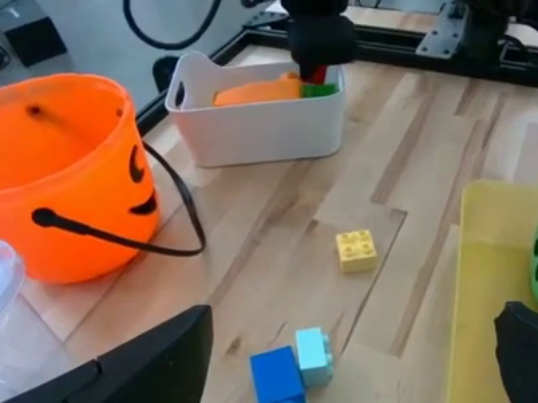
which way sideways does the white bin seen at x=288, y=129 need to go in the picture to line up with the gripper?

Right

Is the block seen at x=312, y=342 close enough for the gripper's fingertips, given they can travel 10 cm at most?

No

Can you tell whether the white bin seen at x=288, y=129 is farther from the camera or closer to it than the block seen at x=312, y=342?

Farther

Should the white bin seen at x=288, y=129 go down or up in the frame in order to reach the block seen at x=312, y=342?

Down

